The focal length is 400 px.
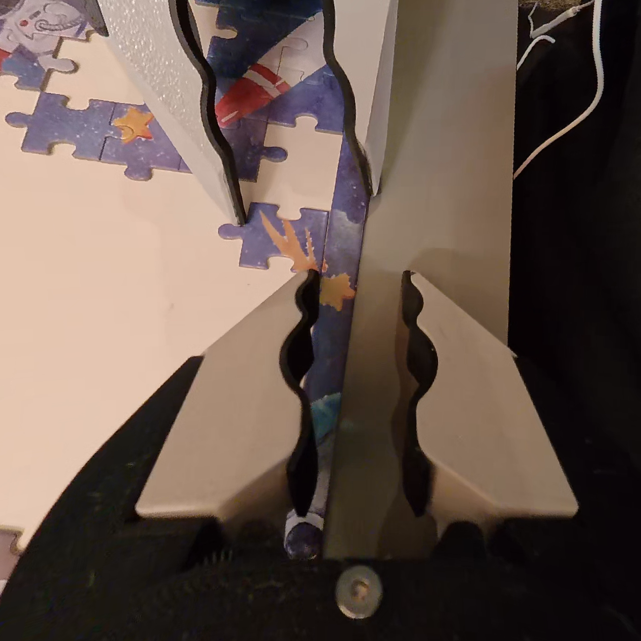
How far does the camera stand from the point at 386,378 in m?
0.146

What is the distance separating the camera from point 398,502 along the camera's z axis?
13.6cm

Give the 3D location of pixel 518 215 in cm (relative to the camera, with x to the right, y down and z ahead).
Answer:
(8.9, -4.6, 16.6)

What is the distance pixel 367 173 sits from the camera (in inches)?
5.88

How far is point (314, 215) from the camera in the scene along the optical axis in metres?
0.162

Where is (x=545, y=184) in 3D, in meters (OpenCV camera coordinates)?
(0.099, -0.059, 0.161)

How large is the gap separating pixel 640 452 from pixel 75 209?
229 mm

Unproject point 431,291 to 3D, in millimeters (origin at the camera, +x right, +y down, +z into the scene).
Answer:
(35, -9, 117)

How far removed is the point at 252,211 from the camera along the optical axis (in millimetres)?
164

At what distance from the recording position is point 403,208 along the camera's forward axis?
0.160 metres

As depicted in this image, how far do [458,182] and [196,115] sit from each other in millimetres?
101

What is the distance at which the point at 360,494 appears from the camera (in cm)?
13.8

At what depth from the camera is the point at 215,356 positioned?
9.9cm

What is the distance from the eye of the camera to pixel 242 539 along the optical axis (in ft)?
0.218

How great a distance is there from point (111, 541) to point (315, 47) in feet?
0.638

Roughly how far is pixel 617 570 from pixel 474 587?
2.2 cm
